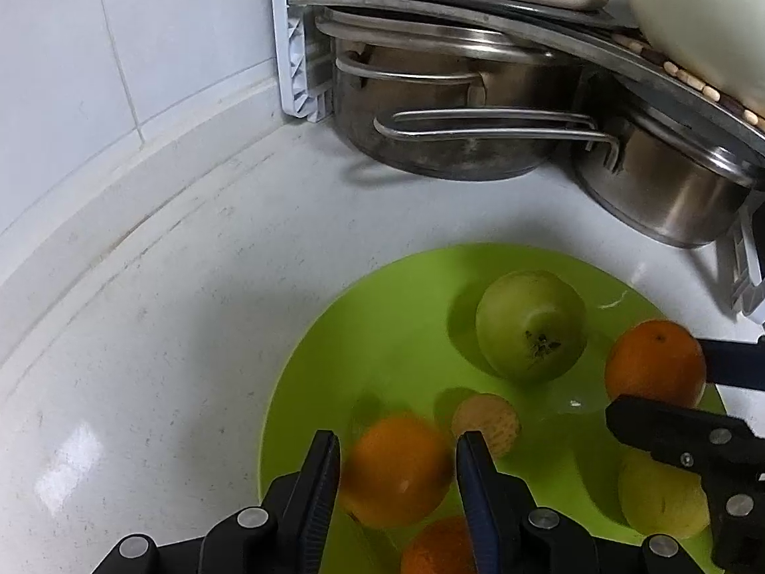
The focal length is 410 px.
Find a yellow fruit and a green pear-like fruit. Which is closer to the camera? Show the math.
Yellow fruit: at (659, 502), depth ≈ 11.7 cm
Green pear-like fruit: at (529, 326), depth ≈ 15.1 cm
Comparison: 11.7 < 15.1
Closer: yellow fruit
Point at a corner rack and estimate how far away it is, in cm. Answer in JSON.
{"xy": [297, 34], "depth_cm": 23.6}
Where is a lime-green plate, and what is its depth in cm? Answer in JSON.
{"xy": [323, 392], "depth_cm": 16.4}
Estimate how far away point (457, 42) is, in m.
0.18
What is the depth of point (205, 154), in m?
0.26
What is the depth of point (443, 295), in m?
0.20
